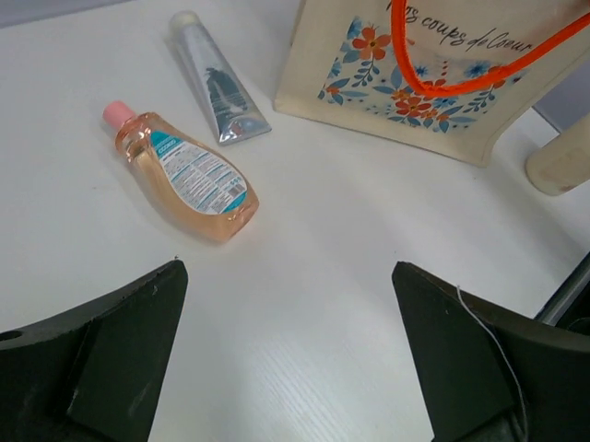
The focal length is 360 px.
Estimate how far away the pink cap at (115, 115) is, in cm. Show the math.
Real size ~ 2.8 cm
Edge pixels: (109, 123), (126, 105)
Size in pixels = sqrt((126 - 109)**2 + (123 - 105)**2) = 25 px
Distance from the camera = focal length * real size / size in pixels = 360 * 2.8 / 25 = 40.3 cm
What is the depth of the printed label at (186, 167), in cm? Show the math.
Real size ~ 11.5 cm
Edge pixels: (152, 142), (237, 206)
Size in pixels = sqrt((237 - 152)**2 + (206 - 142)**2) = 106 px
Distance from the camera = focal length * real size / size in pixels = 360 * 11.5 / 106 = 39.1 cm
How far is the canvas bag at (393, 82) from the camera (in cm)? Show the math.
Real size ~ 34.6 cm
Edge pixels: (280, 82), (557, 82)
Size in pixels = 557 - 280 = 277 px
Distance from the camera = focal length * real size / size in pixels = 360 * 34.6 / 277 = 45.0 cm
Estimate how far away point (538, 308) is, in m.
0.465
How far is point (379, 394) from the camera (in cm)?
37.2
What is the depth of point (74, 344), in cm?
7.3
